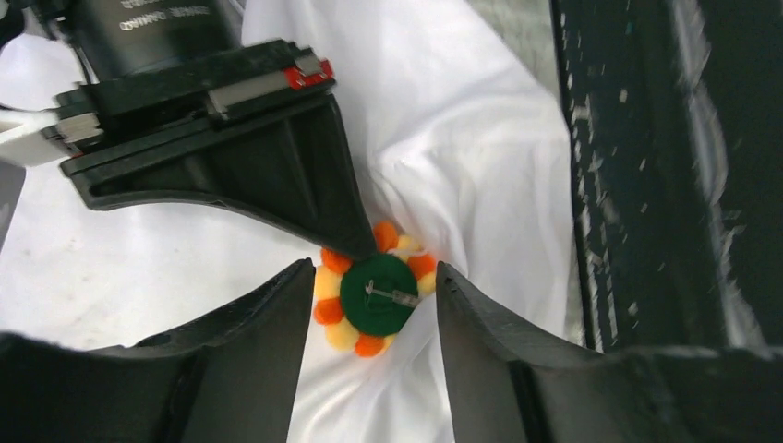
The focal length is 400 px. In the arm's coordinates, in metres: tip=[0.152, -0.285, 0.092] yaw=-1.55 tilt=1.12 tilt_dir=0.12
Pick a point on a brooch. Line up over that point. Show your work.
Brooch: at (377, 293)
Where the gripper would land: (397, 282)
Gap right in the image: about -0.010 m
Gap up in the image: about -0.006 m
Image right, in the arm's axes = (cos(yaw), sin(yaw)) = (cos(-1.55), sin(-1.55)) = (0.021, -1.000)
Image up, in the arm's axes = (-sin(yaw), cos(yaw)) = (1.000, 0.021)
Move = gap right * image right + gap up * image up = -0.010 * (0.021, -1.000) + (-0.006) * (1.000, 0.021) = (-0.006, 0.010) m
Target = tip + move = (0.152, -0.285) + (-0.006, 0.010) = (0.146, -0.275) m
Distance to move = sqrt((-0.006)^2 + 0.010^2) = 0.012 m
Lined up already (within 0.02 m)? 0.012 < 0.02, so yes
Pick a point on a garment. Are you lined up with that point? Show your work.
Garment: at (461, 138)
Where the gripper would land: (397, 282)
Gap right in the image: about 0.033 m
Gap up in the image: about 0.077 m
Image right, in the arm's axes = (cos(yaw), sin(yaw)) = (cos(-1.55), sin(-1.55)) = (0.021, -1.000)
Image up, in the arm's axes = (-sin(yaw), cos(yaw)) = (1.000, 0.021)
Move = gap right * image right + gap up * image up = 0.033 * (0.021, -1.000) + 0.077 * (1.000, 0.021) = (0.078, -0.031) m
Target = tip + move = (0.152, -0.285) + (0.078, -0.031) = (0.230, -0.316) m
Distance to move = sqrt(0.078^2 + (-0.031)^2) = 0.084 m
Lined up (within 0.02 m)? 0.084 >= 0.02, so no
